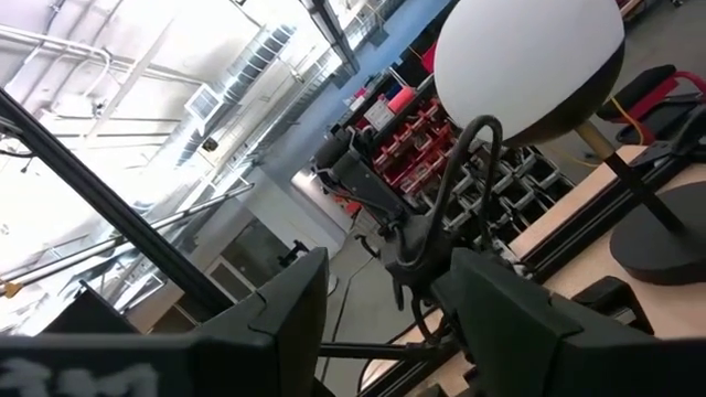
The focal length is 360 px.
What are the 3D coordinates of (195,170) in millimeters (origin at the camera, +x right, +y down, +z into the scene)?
(-2019, -384, 4519)

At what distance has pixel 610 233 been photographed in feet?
1.776

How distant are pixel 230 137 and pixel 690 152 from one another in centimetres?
468.6

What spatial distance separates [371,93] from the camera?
4211 mm

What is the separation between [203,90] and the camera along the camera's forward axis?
379.5 centimetres

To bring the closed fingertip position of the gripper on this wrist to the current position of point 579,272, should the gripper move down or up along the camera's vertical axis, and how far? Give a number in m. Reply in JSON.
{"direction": "down", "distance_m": 0.091}

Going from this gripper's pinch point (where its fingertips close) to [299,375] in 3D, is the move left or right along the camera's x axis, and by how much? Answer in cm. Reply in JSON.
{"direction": "left", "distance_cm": 2.2}

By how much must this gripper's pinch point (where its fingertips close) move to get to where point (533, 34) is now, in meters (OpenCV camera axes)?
(0.167, -0.183, 0.240)

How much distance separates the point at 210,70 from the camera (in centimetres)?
381.1

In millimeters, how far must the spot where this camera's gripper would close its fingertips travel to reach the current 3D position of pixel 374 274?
4392

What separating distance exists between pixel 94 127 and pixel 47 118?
30.3cm

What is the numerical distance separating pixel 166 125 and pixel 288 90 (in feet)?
5.503

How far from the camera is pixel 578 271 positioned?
536mm

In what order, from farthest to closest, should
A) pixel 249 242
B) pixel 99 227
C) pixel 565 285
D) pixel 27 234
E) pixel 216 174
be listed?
pixel 249 242, pixel 216 174, pixel 99 227, pixel 27 234, pixel 565 285

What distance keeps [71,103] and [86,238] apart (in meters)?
1.648

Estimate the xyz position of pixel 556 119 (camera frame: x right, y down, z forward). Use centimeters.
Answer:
(21.0, -8.4, 36.7)

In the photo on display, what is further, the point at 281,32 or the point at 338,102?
the point at 338,102

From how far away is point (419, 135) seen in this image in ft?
7.041

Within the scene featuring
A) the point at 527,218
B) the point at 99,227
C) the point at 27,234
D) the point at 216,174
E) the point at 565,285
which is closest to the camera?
the point at 565,285

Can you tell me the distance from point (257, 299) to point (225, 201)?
571.6 centimetres

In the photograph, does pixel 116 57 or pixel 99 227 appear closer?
pixel 116 57

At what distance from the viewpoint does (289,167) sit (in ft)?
17.411

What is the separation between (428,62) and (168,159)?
312.6 cm

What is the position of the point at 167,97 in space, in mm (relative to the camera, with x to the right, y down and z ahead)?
(-1888, -1039, 3566)

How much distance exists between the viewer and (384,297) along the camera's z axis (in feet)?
11.535

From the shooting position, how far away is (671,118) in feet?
6.388

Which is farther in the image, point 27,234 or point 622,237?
point 27,234
